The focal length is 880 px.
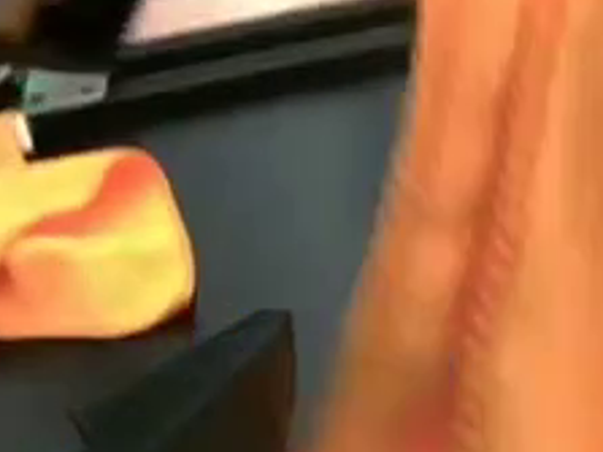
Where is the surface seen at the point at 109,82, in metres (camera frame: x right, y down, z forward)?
(-0.116, -0.090, 0.571)

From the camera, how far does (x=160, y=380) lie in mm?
87

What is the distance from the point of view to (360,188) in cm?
46.8

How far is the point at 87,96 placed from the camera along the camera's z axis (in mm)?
560

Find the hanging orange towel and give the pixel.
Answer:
(558, 244)

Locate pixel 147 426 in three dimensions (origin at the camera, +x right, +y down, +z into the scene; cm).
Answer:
(-1.2, 1.7, 7.7)

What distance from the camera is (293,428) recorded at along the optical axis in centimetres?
36.0

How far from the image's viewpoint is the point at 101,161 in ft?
1.584

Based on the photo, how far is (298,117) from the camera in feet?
1.746

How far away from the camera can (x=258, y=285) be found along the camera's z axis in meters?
0.428

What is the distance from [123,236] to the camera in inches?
17.79

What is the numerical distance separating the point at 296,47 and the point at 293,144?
0.293 feet
